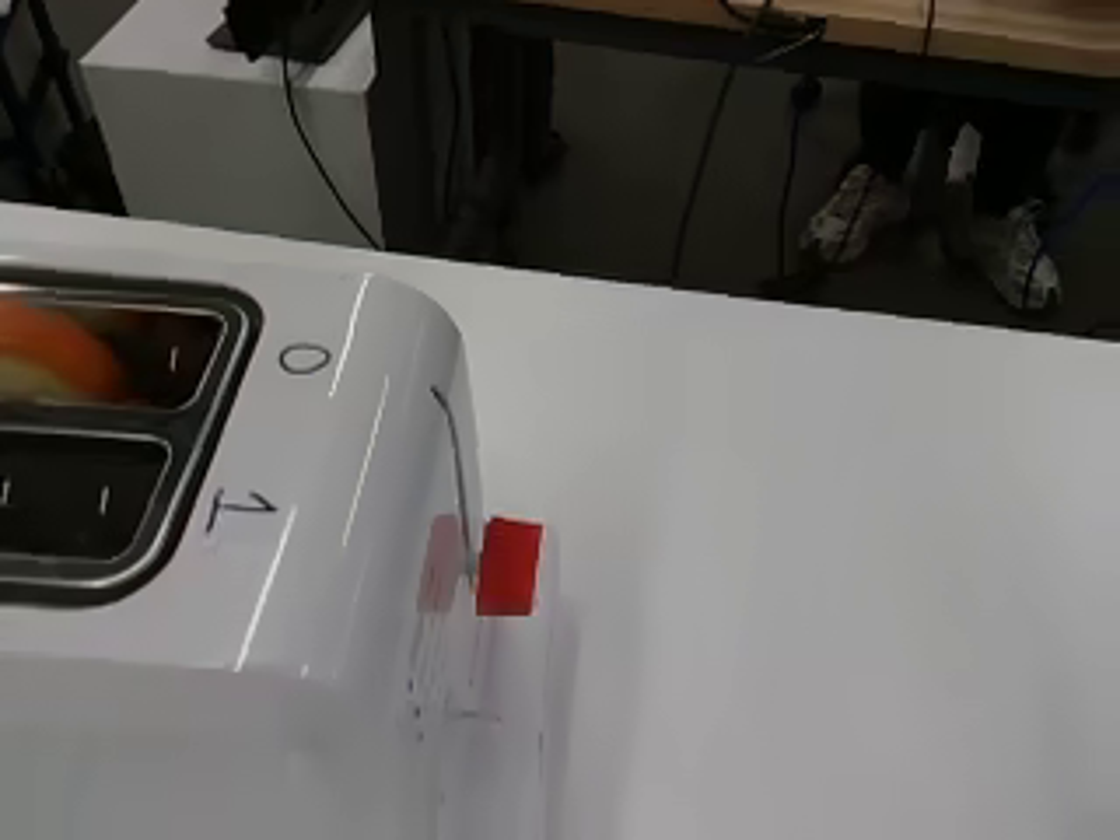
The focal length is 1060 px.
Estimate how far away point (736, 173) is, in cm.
189.0
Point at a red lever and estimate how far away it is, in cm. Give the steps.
Pixel: (509, 568)
Edge pixels: (504, 614), (515, 520)
Size in pixels = √((515 − 504)² + (614 − 520)²) = 95 px
Actual size ≈ 2.7 cm
Distance from the camera = focal length × actual size ÷ size in pixels = 1060 × 2.7 ÷ 95 = 30.1 cm
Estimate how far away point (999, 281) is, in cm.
174.3
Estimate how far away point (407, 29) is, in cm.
124.4
